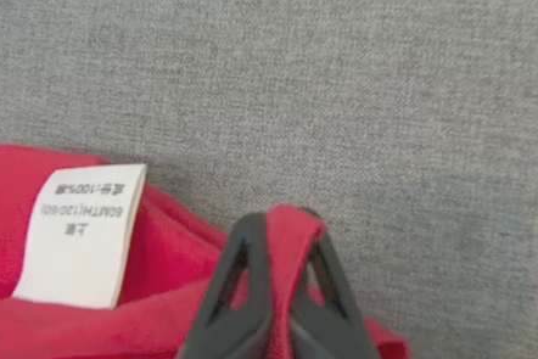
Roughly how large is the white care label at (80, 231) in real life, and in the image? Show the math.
Actual size ≈ 2.9 cm
Opposite edges: (64, 305), (95, 166)
Apparent size = √((95 - 64)² + (305 - 166)²) = 142 px
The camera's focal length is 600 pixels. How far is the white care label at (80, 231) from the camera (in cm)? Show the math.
Distance = focal length · actual size / apparent size = 600 · 2.9 / 142 = 12.3 cm
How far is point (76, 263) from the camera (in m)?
0.121
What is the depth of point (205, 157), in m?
0.148
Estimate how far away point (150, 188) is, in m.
0.148
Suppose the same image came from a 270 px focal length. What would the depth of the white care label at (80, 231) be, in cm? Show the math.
Distance = focal length · actual size / apparent size = 270 · 2.9 / 142 = 5.5 cm
